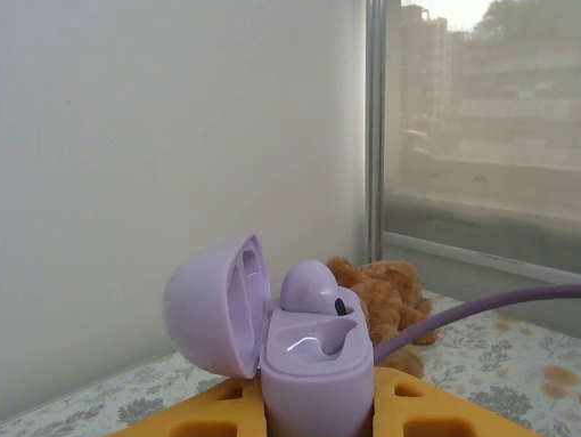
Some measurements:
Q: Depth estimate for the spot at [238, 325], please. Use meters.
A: 0.083 m
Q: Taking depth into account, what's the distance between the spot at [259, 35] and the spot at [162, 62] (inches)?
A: 7.5 in
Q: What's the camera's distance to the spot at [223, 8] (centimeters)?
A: 73.3 cm
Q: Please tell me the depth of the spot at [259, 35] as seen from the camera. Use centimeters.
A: 78.6 cm
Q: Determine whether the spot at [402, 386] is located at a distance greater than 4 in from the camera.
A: no
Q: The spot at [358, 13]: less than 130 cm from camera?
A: yes
